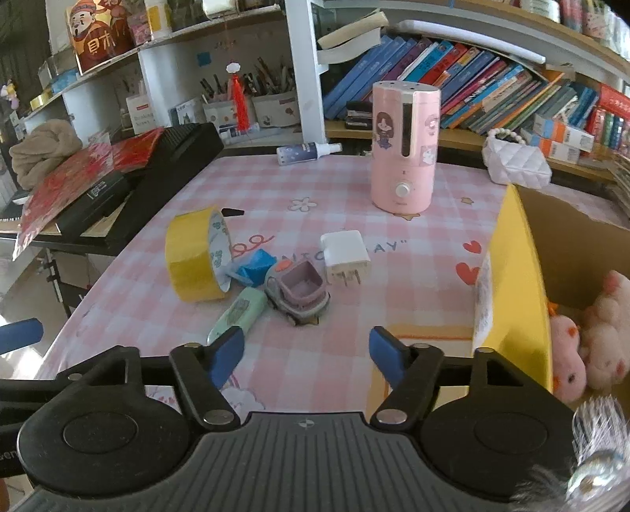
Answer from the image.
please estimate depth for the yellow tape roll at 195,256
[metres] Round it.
Maybe 0.24 metres.

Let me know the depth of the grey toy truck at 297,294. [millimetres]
Roughly 254 millimetres.

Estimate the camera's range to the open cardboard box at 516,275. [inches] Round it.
Its depth is about 6 inches.

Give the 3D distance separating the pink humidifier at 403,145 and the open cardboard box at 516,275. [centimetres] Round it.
Best guess: 21 centimetres.

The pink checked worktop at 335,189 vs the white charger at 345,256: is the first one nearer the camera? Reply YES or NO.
NO

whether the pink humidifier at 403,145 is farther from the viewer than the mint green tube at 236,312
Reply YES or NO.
YES

